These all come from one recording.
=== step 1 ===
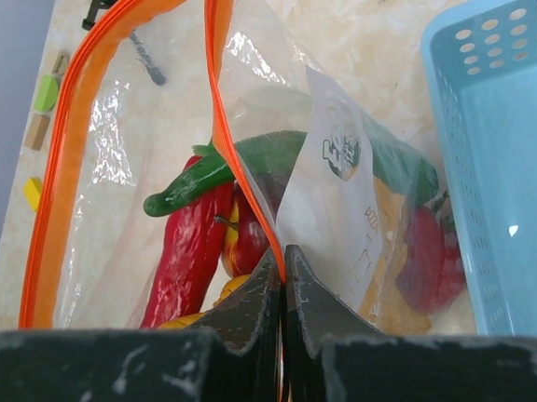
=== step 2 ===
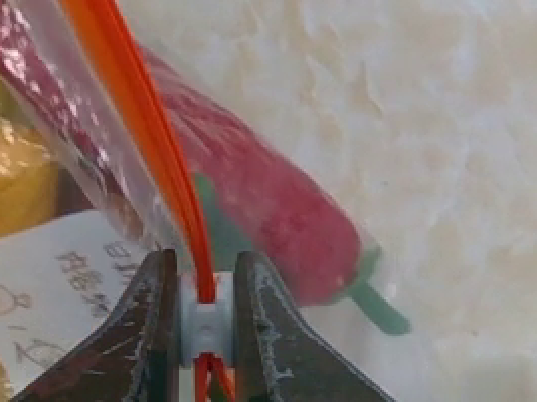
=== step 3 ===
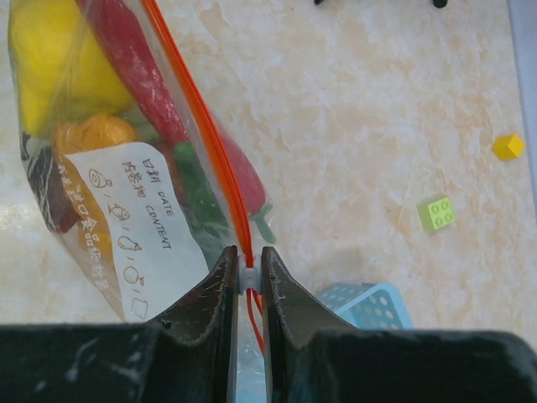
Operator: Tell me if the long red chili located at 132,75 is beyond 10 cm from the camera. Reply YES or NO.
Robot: YES
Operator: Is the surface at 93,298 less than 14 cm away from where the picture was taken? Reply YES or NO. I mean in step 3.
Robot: NO
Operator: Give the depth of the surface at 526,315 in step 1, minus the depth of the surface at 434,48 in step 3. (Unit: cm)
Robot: -24.4 cm
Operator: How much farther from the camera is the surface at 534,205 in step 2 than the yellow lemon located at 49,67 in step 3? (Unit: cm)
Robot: 26.2 cm
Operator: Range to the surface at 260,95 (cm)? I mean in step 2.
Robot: 39.0 cm
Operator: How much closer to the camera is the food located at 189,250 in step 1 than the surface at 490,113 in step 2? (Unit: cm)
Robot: 24.4 cm
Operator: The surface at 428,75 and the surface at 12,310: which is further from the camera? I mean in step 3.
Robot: the surface at 428,75
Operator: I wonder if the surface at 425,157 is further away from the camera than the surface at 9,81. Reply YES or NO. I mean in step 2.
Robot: YES
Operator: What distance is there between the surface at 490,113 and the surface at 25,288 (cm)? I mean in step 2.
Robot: 29.8 cm
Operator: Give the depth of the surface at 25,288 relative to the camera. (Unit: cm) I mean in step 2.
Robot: 18.4 cm
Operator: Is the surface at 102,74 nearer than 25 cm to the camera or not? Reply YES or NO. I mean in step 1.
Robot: YES
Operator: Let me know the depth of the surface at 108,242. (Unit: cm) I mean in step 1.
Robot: 48.9 cm
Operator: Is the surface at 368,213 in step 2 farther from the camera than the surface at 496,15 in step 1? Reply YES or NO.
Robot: YES
